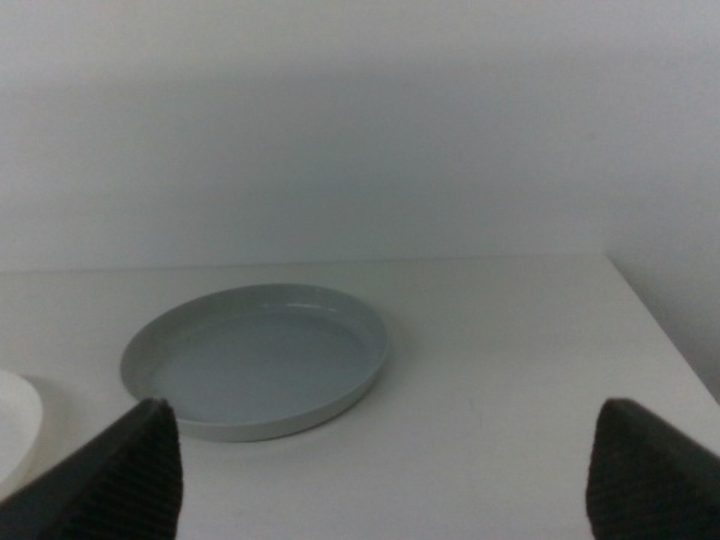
estimated depth of the grey bowl at (257, 357) ... 49.3 cm.
estimated depth of the spot at (423, 434) ... 41.8 cm.
estimated depth of the spot at (267, 146) ... 61.8 cm.
estimated depth of the spot at (165, 330) ... 51.4 cm.
estimated depth of the spot at (155, 206) ... 64.4 cm.
